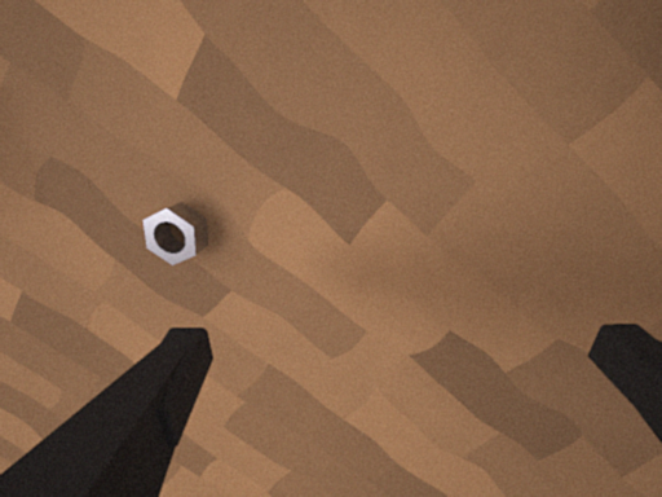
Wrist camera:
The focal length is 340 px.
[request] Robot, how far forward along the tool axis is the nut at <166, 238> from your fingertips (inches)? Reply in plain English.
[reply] Projected onto the approach axis, the distance from the fingertips to the nut at <166, 238> comes to 1.8 in.
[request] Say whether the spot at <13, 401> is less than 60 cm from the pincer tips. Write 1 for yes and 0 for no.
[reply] 1
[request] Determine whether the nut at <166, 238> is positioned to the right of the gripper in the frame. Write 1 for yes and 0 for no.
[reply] 0
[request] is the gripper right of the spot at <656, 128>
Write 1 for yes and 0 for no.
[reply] 0
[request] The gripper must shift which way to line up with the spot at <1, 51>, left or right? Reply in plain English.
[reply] The spot at <1, 51> is positioned to the gripper's left.
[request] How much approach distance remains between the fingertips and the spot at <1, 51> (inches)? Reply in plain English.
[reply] In the pointing direction, the distance still to close between the jaws and the spot at <1, 51> is 2.5 in.
